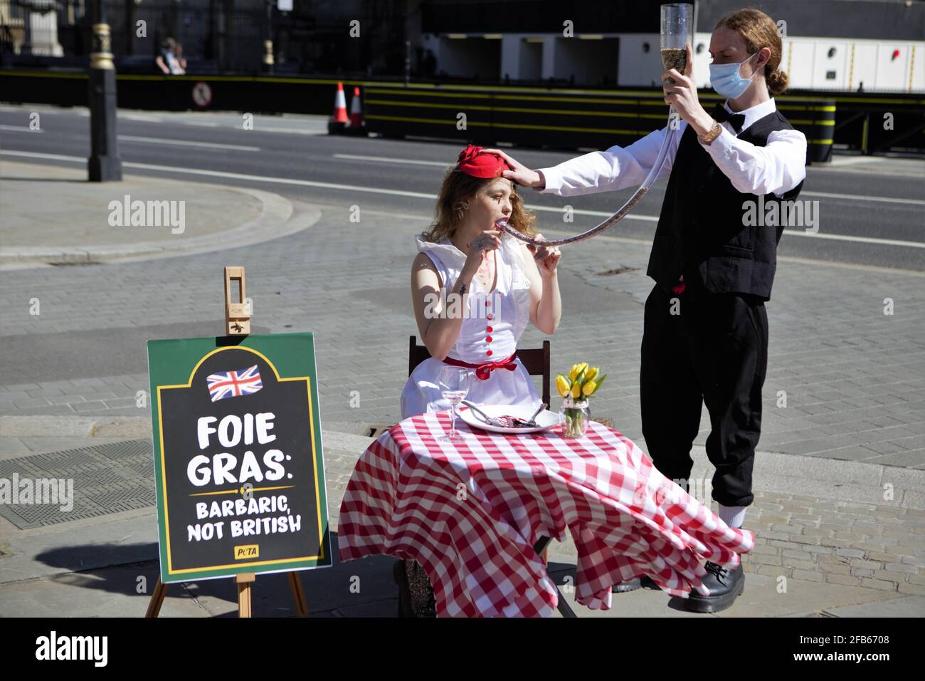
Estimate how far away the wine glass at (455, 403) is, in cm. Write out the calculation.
Edges: (455, 367), (455, 435)
True size ~ 27.8 cm
Apparent size = 435 - 367 = 68 px
Focal length ~ 1070 px
Distance from the camera = focal length * true size / apparent size = 1070 * 27.8 / 68 = 437.4 cm
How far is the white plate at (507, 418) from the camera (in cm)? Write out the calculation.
Edges: (461, 419), (560, 419)
True size ~ 37.3 cm
Apparent size = 560 - 461 = 99 px
Distance from the camera = focal length * true size / apparent size = 1070 * 37.3 / 99 = 403.1 cm
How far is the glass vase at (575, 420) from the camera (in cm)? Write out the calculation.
Edges: (574, 399), (574, 438)
True size ~ 13.8 cm
Apparent size = 438 - 399 = 39 px
Distance from the camera = focal length * true size / apparent size = 1070 * 13.8 / 39 = 378.6 cm
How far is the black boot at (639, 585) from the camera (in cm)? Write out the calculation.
Edges: (612, 590), (658, 586)
True size ~ 20.1 cm
Apparent size = sqrt((658 - 612)**2 + (590 - 586)**2) = 46 px
Distance from the camera = focal length * true size / apparent size = 1070 * 20.1 / 46 = 467.5 cm
